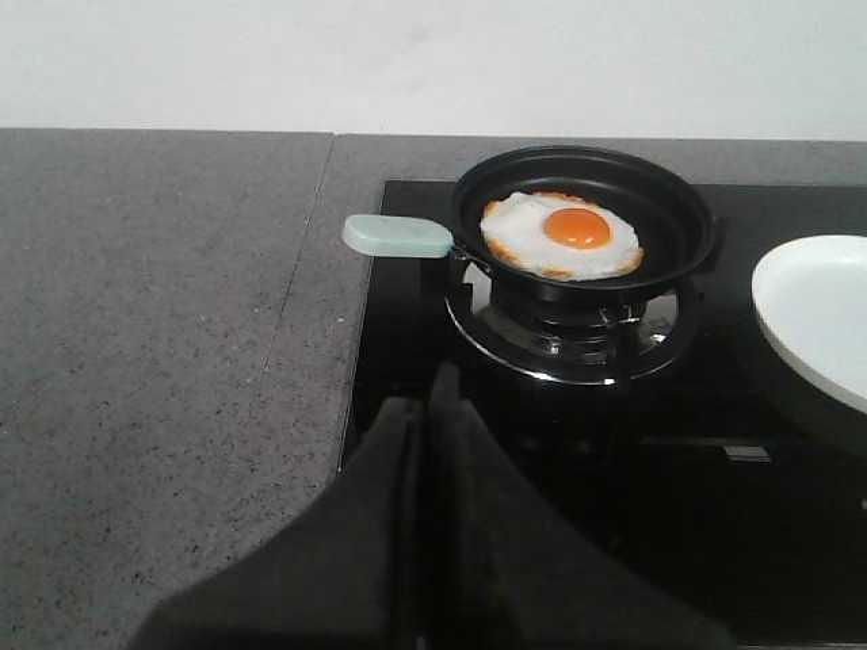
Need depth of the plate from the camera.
about 493 mm
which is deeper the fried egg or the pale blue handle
the fried egg
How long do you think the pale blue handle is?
about 63 mm
